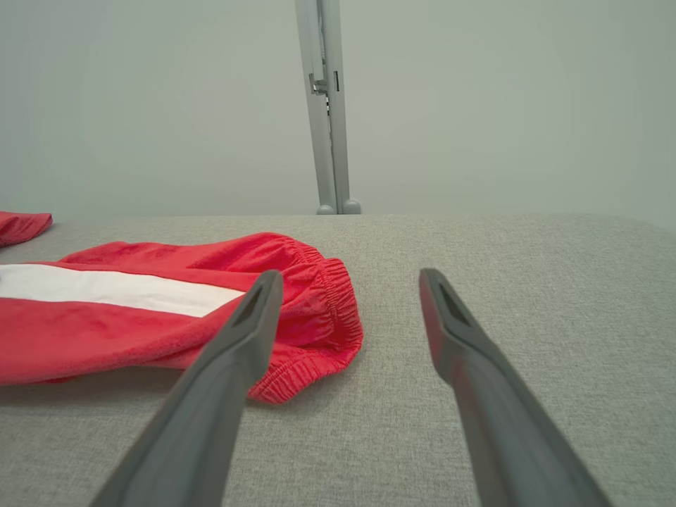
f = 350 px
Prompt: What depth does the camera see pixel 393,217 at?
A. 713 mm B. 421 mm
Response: B

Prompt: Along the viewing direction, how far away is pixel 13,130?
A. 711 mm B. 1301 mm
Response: A

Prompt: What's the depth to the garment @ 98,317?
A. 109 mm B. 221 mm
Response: B

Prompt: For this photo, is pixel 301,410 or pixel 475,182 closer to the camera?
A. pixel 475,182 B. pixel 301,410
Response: B

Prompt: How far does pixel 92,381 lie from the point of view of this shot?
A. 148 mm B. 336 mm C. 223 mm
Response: C

